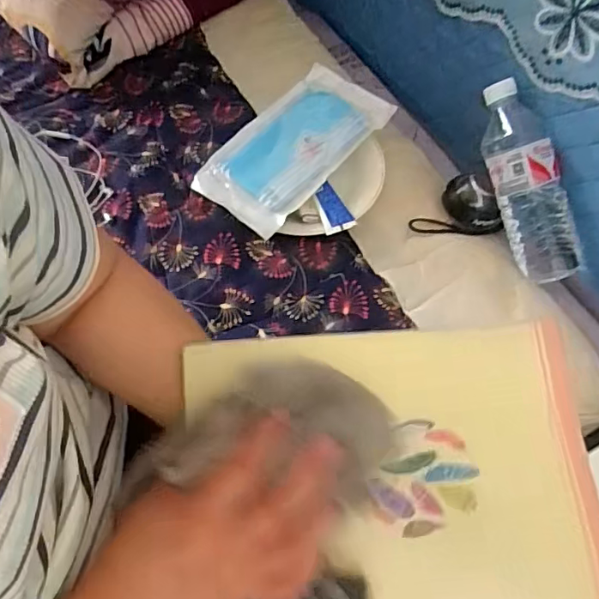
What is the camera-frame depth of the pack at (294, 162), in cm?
63.7
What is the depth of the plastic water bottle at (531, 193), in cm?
57.3
